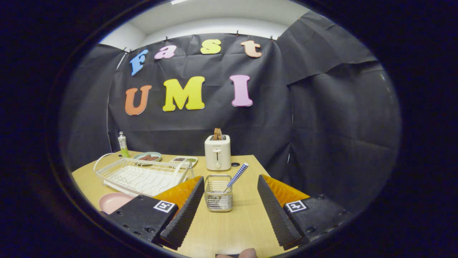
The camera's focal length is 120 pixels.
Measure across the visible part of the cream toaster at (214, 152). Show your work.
Physical size ~ 11.9 cm
Endpoints: (205, 153), (230, 152)
Apparent size = sqrt((230 - 205)**2 + (153 - 152)**2) = 25 px
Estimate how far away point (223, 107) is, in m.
0.84
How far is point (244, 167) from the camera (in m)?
0.24
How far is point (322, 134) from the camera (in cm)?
52.8
